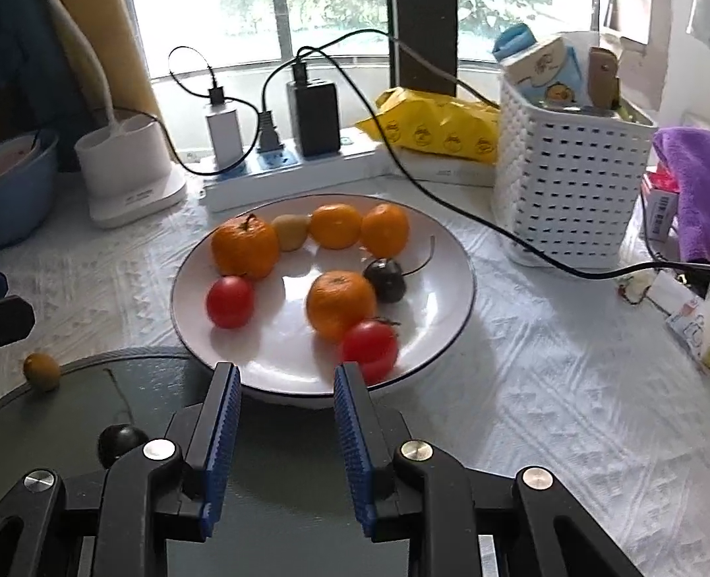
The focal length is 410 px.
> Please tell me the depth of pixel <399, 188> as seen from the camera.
I'd estimate 360 millimeters.
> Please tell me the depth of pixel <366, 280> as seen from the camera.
I'd estimate 237 millimeters.
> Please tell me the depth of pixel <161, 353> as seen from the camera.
I'd estimate 224 millimeters.
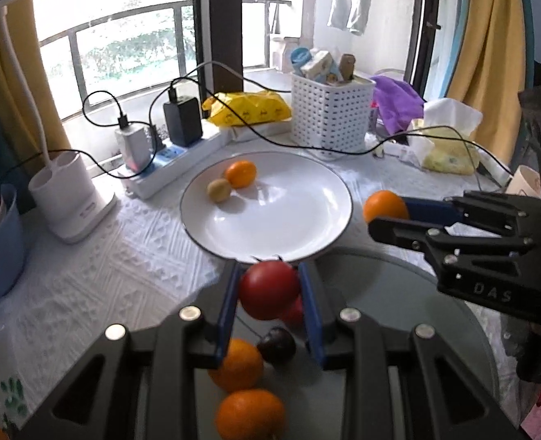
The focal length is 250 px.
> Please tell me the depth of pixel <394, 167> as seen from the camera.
I'd estimate 345 millimeters.
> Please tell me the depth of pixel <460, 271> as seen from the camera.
I'd estimate 86 millimeters.
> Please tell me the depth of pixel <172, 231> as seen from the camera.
I'd estimate 260 millimeters.
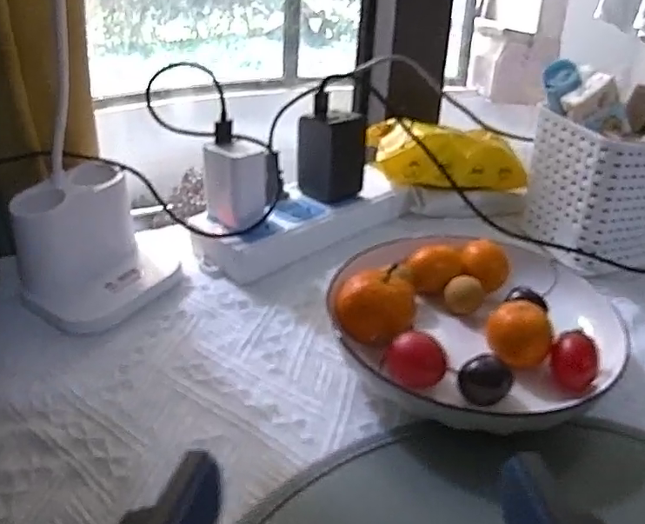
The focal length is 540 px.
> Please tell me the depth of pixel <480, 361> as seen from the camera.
I'd estimate 254 millimeters.
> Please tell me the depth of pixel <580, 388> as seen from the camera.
I'd estimate 252 millimeters.
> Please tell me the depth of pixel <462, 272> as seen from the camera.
I'd estimate 344 millimeters.
